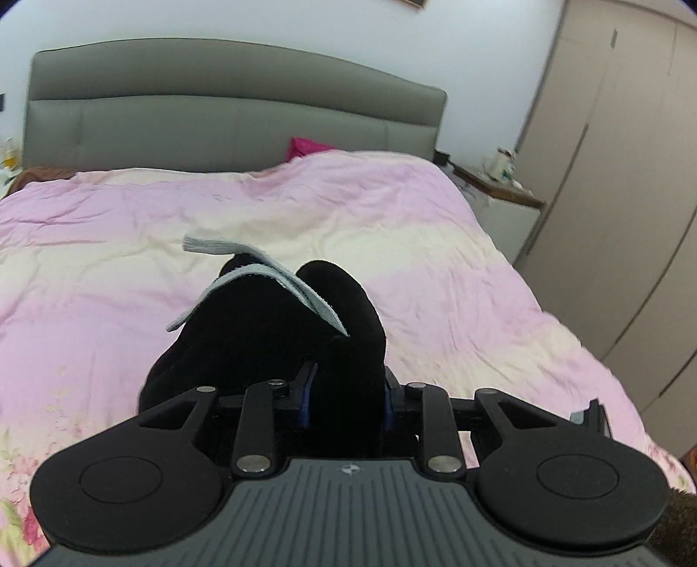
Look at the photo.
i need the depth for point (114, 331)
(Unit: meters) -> 0.425
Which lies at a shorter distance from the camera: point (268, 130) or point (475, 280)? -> point (475, 280)
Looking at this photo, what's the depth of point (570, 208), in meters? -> 1.340
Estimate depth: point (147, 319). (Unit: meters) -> 0.467
